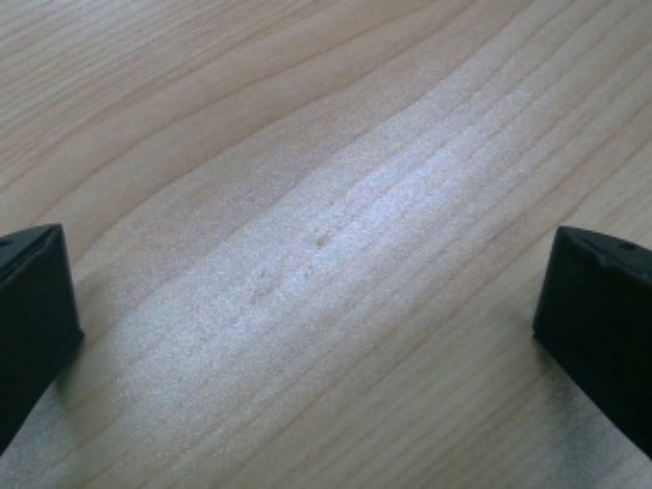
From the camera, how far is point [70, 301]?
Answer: 7.8 centimetres
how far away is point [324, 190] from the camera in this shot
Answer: 11.0 centimetres
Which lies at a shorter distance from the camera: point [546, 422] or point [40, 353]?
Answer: Point [40, 353]
